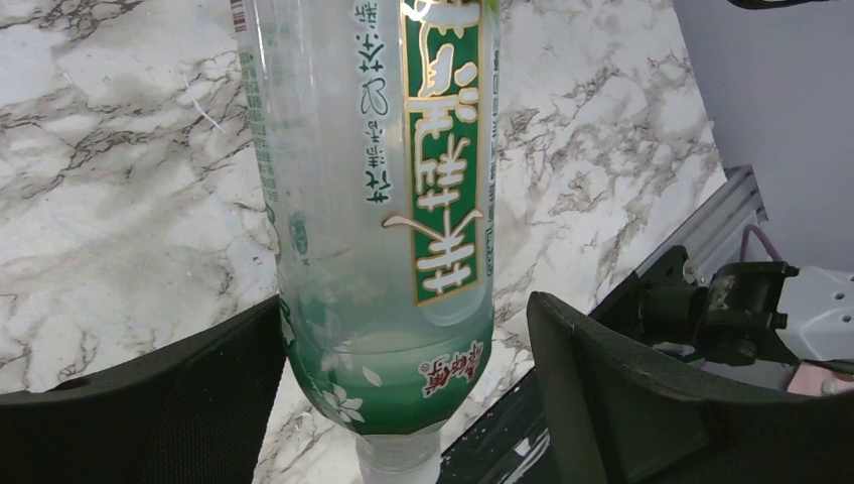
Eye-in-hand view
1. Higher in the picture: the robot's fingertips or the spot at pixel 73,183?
the spot at pixel 73,183
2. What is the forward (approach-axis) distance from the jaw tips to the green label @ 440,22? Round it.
1 cm
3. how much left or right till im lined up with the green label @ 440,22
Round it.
right by 1 cm
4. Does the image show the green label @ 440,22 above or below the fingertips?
above
